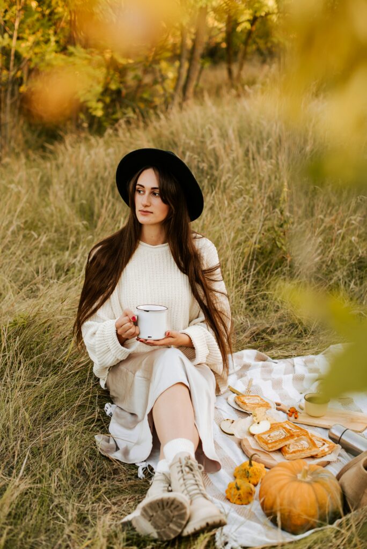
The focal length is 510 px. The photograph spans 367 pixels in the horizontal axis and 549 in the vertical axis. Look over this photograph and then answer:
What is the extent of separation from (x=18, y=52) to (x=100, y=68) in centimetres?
107

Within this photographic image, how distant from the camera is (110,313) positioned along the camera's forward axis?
109 inches

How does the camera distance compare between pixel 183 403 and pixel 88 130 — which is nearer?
pixel 183 403

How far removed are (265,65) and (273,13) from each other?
290 inches

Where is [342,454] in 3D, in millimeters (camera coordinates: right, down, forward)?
(816, 927, 2635)

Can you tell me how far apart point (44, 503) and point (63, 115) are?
6.50m

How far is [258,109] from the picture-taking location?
5.06m

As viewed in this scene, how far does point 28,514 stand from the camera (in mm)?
2094

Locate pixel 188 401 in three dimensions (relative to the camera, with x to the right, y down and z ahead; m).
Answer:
(0.02, 0.59, 2.39)

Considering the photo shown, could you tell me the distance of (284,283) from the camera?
0.76 m

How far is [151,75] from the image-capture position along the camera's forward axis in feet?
26.1

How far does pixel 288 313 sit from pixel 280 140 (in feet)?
6.33

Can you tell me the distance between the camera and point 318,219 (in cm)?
406

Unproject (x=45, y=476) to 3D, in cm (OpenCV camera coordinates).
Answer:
(-63, 92, 232)

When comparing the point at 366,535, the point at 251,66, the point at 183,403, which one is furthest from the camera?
the point at 251,66

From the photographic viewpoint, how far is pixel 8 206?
464 cm

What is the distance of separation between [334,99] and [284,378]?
293 centimetres

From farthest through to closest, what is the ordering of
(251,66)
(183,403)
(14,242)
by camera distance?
(251,66)
(14,242)
(183,403)

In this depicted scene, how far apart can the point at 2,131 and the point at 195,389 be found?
560cm

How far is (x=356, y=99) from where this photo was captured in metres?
0.58

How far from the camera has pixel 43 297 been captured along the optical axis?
3.47m

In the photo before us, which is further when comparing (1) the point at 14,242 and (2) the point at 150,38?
(2) the point at 150,38
